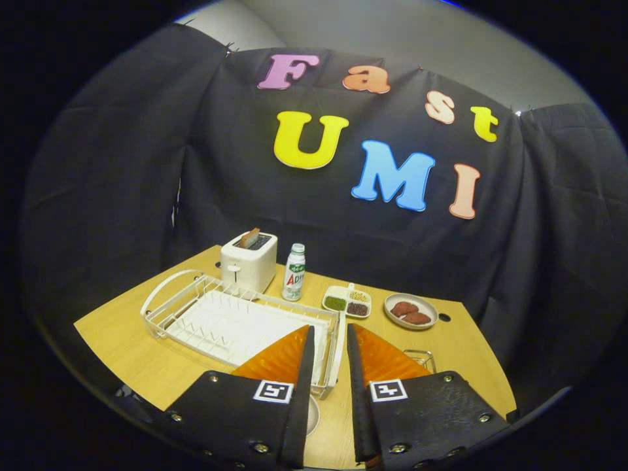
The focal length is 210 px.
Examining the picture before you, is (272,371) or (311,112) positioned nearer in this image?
(272,371)

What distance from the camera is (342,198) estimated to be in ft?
3.085

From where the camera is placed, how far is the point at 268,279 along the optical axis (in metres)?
0.663

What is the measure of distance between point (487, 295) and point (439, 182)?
0.744 m

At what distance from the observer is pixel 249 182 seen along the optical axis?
972 mm

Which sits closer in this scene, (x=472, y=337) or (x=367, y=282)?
(x=472, y=337)

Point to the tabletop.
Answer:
(125, 356)

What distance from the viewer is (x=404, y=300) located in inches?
26.85

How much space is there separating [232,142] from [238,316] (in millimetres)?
922

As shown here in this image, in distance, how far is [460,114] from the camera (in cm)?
77.0

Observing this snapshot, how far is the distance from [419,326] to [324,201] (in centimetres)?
69.9

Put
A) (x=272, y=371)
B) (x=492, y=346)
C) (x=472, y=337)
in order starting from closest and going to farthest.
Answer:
1. (x=272, y=371)
2. (x=472, y=337)
3. (x=492, y=346)

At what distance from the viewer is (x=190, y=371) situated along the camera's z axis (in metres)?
0.285

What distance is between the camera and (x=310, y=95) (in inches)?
34.01

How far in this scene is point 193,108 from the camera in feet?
2.712

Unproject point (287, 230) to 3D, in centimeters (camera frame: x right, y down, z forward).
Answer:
(-12.4, -2.7, 99.2)

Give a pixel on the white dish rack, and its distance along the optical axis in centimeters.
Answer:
[224, 320], 45.8 centimeters

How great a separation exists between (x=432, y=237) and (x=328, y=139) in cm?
72.1

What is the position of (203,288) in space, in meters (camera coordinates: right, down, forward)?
(-0.324, 0.170, 0.548)
